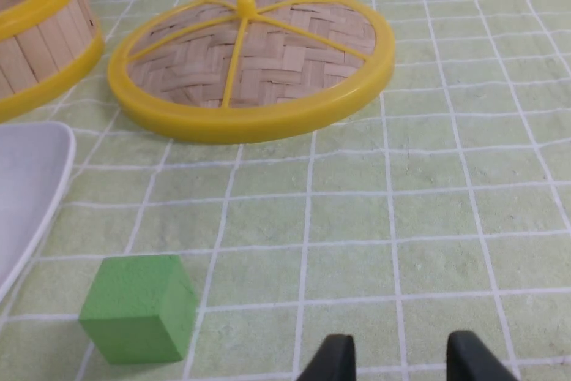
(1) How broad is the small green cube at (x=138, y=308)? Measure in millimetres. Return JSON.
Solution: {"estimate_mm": 52}
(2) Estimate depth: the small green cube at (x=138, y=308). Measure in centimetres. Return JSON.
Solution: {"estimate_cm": 22.9}
